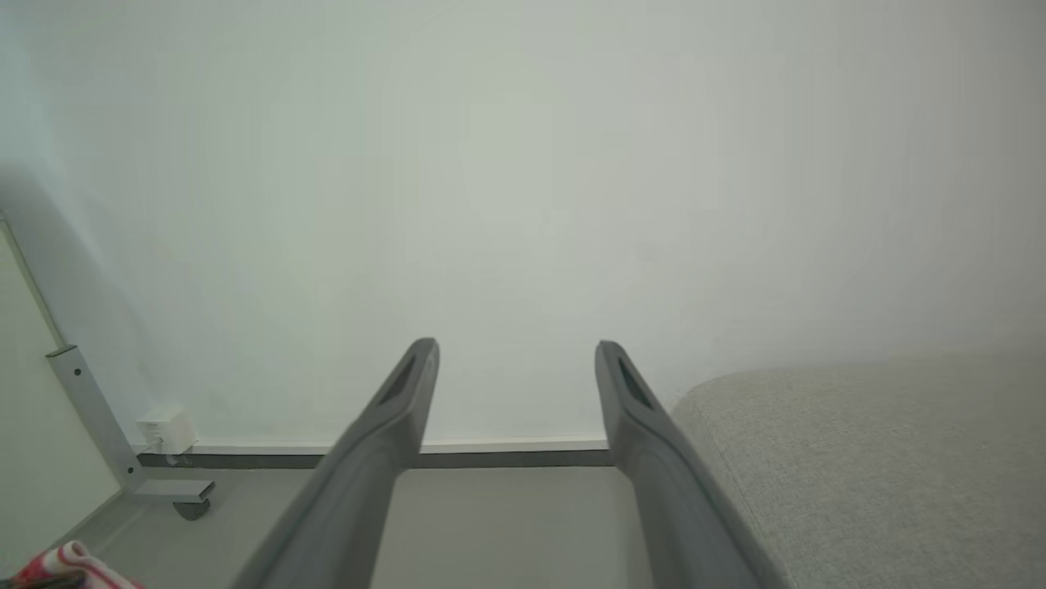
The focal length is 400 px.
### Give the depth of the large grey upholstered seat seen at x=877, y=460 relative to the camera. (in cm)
The large grey upholstered seat seen at x=877, y=460 sits about 28.5 cm away.

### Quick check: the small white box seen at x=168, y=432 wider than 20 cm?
no

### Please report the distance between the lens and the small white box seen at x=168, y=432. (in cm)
Approximately 84.2 cm.

